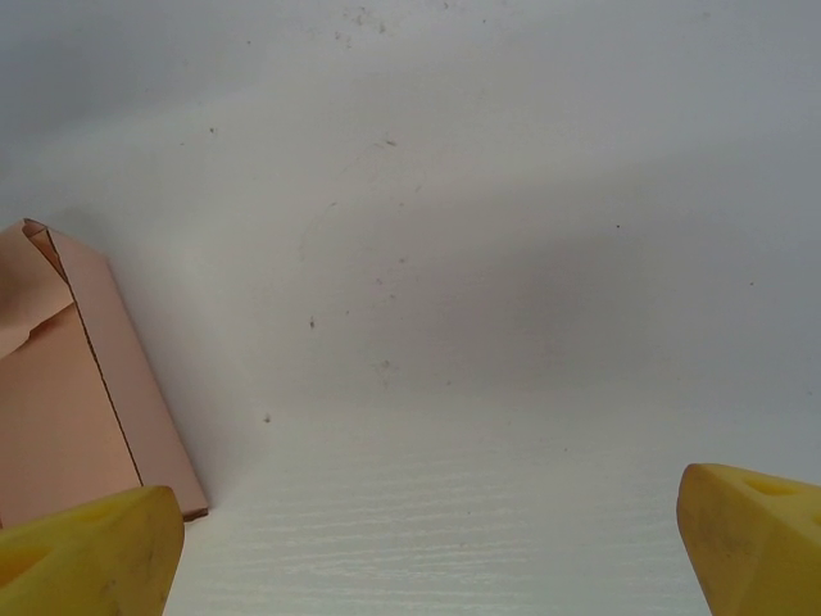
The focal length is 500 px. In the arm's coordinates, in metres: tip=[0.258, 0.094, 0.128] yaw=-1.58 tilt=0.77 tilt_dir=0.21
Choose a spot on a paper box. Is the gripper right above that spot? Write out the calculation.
Paper box: at (58, 398)
Going straight down, the gripper lands at: (474, 475)
Gap right in the picture: about -0.205 m
Gap up in the picture: about 0.035 m
Picture right, in the arm's axes = (cos(yaw), sin(yaw)) = (cos(-1.58), sin(-1.58)) = (-0.009, -1.000)
Picture up, in the arm's axes = (-sin(yaw), cos(yaw)) = (1.000, -0.009)
Move = gap right * picture right + gap up * picture up = -0.205 * (-0.009, -1.000) + 0.035 * (1.000, -0.009) = (0.037, 0.205) m
Target = tip + move = (0.258, 0.094) + (0.037, 0.205) = (0.295, 0.299) m
Length of the move = sqrt(0.037^2 + 0.205^2) = 0.208 m
Lined up (within 0.02 m)? 0.208 >= 0.02, so no
